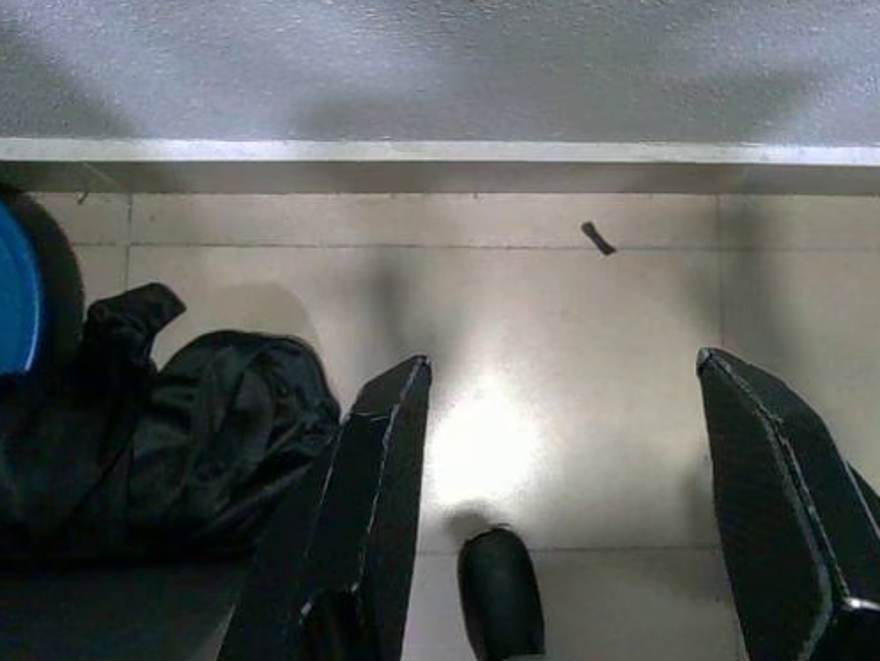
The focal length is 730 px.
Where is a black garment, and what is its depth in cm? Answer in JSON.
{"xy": [112, 459], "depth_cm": 57.1}
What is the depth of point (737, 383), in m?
0.095
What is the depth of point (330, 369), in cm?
68.8
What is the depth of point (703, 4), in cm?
39.1
